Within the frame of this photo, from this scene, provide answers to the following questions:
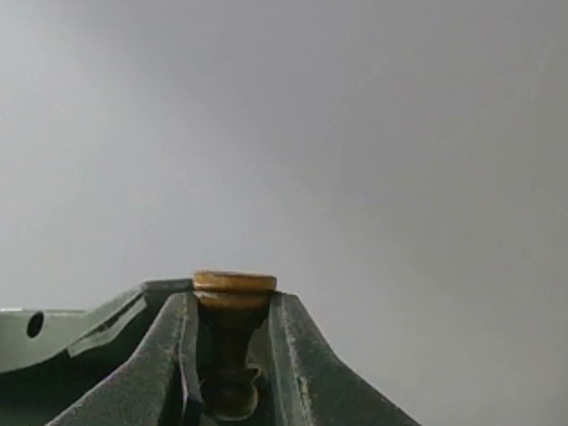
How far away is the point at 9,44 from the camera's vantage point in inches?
29.85

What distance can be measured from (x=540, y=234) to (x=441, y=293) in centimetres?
10.5

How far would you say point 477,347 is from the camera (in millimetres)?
742

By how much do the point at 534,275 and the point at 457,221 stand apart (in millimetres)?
87

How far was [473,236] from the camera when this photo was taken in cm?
73.7

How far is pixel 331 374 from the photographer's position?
0.332 feet

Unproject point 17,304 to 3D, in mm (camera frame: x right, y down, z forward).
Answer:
(-268, 92, 770)

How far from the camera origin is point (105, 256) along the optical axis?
76.1 cm

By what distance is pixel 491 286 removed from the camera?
0.738 metres

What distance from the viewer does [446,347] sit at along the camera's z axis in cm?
74.4

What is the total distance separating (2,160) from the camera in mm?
764

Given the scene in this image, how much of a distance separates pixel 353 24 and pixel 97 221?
0.309 metres

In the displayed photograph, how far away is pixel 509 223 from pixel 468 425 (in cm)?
19.5

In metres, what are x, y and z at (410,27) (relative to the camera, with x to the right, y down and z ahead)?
(0.116, -0.171, 0.732)

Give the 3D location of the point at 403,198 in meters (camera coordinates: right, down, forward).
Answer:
(0.111, -0.013, 0.740)

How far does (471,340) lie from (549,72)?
0.842 ft

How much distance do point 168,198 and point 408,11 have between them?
0.938 feet

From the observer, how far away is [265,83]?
0.743 meters
